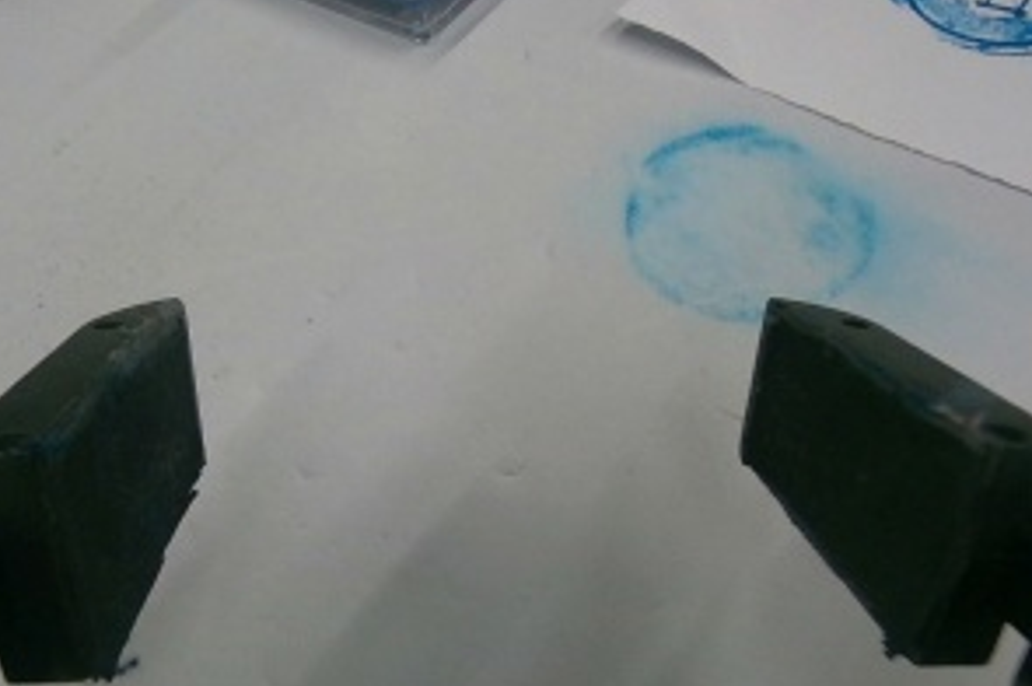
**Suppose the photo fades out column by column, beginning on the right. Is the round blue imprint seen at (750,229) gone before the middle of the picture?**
Yes.

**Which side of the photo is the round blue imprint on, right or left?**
Right.

